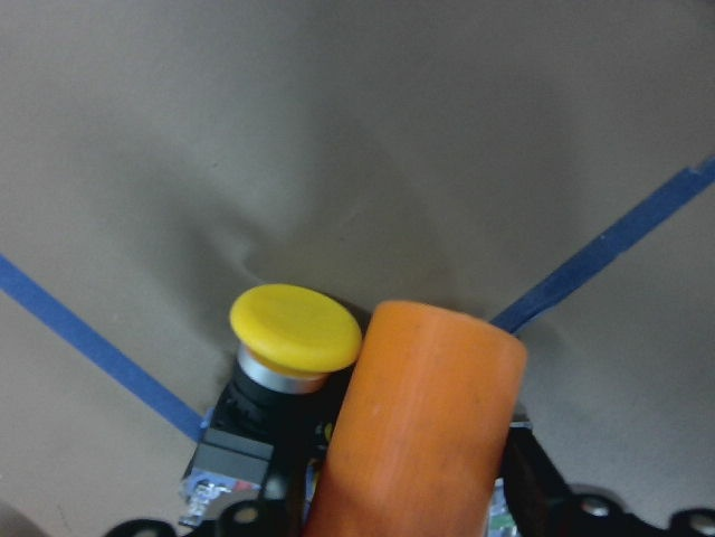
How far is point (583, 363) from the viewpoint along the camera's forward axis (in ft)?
0.585

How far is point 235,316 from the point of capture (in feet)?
0.475

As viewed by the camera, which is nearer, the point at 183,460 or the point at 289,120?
the point at 289,120

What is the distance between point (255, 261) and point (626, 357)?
0.130m

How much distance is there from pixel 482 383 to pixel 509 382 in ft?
0.035

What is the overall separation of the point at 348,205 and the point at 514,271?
0.058m

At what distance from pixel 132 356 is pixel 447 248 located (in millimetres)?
112

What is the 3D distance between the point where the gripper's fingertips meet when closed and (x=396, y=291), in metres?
0.051

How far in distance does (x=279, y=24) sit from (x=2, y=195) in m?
0.100

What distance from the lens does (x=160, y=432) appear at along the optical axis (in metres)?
0.187

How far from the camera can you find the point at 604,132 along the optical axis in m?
0.153

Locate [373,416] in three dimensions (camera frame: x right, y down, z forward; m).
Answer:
(0.003, 0.038, 0.136)

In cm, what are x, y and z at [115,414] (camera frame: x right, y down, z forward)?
(-8.7, 5.1, 18.5)

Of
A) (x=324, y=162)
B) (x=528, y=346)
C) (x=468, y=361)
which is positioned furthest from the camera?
(x=528, y=346)

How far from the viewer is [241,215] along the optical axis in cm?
16.1

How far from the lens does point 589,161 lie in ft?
0.510

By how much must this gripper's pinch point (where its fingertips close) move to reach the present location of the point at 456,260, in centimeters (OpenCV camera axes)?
(1.8, -6.1, 0.6)

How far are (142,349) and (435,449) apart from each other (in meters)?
0.105

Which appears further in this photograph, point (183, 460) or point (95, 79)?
point (183, 460)

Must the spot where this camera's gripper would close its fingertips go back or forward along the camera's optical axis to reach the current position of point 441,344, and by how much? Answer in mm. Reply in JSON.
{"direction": "back", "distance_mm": 25}

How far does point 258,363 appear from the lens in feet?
0.473

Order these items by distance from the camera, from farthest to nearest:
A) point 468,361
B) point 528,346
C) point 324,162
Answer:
point 528,346 > point 324,162 > point 468,361

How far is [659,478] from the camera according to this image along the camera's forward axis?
0.195 metres

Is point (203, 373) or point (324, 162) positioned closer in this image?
point (324, 162)

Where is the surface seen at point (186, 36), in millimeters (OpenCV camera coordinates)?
(-48, -65, 144)

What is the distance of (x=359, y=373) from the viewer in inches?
5.80

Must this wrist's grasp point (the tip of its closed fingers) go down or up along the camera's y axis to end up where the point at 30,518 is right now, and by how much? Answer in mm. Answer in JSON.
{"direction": "down", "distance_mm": 39}
